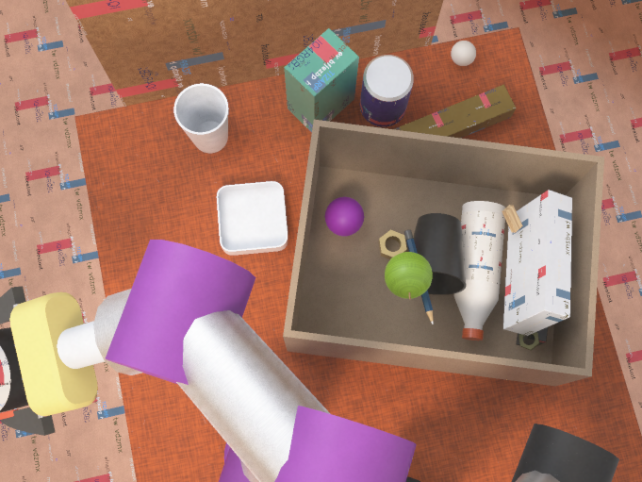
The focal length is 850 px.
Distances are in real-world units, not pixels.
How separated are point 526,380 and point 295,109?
21.05 inches

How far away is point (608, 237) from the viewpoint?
2.166 metres

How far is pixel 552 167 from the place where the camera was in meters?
1.198

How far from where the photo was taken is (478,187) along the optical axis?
132.1cm

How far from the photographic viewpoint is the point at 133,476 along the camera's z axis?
6.626 ft

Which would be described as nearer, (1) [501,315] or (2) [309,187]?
(2) [309,187]

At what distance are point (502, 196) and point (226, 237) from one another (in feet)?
1.407

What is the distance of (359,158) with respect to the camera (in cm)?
127.1

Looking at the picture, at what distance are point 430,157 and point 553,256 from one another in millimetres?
231

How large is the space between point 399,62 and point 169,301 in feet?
2.196

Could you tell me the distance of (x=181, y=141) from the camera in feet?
4.394

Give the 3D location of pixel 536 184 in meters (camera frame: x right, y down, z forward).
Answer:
(0.324, -0.085, 1.276)

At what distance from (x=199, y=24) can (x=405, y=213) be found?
0.696 meters

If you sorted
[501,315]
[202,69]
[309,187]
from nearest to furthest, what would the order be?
[309,187] → [501,315] → [202,69]

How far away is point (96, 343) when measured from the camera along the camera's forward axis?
2.501ft

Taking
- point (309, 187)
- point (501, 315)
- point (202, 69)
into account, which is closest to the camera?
point (309, 187)

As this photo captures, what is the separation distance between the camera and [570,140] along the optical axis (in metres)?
2.228

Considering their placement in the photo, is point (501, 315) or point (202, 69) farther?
point (202, 69)

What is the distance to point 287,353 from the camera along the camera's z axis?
1.261 metres

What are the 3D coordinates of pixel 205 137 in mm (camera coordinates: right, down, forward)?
(-168, -150, 1240)

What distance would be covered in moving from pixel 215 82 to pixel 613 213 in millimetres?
1058

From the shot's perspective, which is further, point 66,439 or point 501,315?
point 66,439

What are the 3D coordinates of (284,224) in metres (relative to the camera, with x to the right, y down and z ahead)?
(-0.056, -0.026, 1.305)
